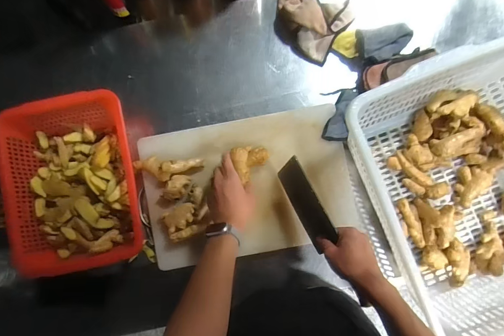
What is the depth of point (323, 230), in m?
0.582
